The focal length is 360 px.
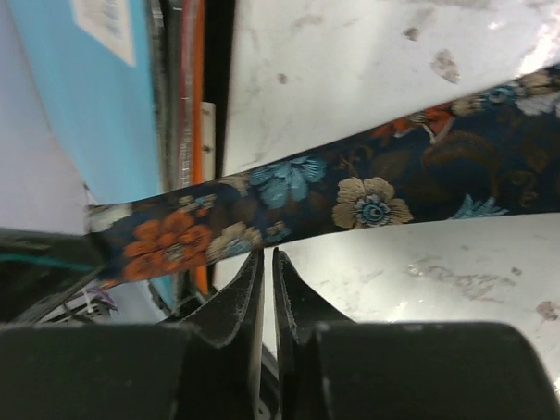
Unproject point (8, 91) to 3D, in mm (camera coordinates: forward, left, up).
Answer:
(396, 306, 134)

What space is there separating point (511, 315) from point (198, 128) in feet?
0.542

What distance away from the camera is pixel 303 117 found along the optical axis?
0.538 ft

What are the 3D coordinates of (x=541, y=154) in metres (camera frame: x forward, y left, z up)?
(0.093, -0.067, 0.014)

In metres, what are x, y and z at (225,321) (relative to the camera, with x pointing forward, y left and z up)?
(0.078, 0.012, -0.024)

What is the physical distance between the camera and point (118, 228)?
5.27 inches

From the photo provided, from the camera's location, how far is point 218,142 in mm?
215

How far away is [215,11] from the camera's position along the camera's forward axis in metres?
0.165

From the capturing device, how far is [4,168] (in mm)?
437

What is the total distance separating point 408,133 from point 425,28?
34 mm

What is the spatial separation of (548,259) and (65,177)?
0.552m

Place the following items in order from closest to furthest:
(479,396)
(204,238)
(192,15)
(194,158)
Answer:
(479,396) < (204,238) < (192,15) < (194,158)

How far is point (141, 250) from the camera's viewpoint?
13.3cm

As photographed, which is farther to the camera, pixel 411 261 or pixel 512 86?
pixel 411 261

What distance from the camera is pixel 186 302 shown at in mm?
333

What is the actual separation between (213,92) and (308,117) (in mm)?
62

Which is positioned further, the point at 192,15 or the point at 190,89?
the point at 190,89

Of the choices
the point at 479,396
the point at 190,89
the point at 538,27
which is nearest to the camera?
the point at 479,396

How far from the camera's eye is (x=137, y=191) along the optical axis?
0.810 feet

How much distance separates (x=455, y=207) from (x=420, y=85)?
0.140 ft

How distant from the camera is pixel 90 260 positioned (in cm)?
13.5

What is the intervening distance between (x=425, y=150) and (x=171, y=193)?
89 mm

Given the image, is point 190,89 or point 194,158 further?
point 194,158
